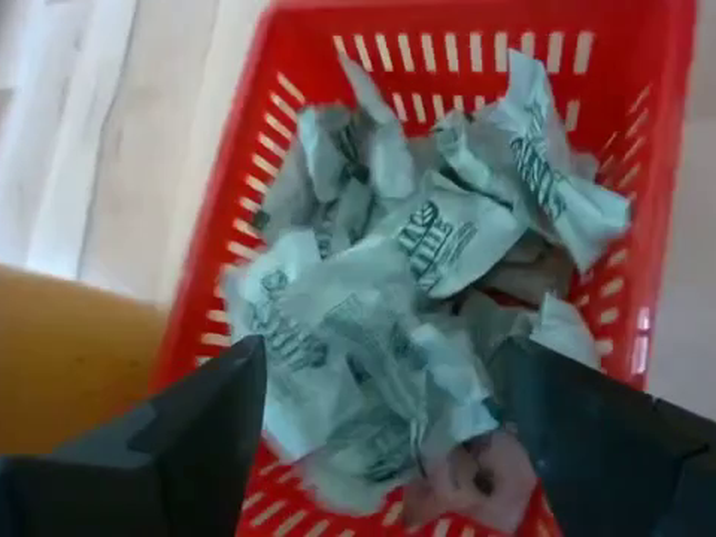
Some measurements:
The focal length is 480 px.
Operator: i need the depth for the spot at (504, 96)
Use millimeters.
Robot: Maybe 149 mm.
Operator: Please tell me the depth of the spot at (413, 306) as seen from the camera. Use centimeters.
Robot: I'd estimate 12.0 cm.
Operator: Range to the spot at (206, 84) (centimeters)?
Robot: The depth is 22.5 cm.
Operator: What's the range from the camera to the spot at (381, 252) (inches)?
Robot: 4.7 in.
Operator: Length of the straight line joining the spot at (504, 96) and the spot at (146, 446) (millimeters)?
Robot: Close to 136 mm.
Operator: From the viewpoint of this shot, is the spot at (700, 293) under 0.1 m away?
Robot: No
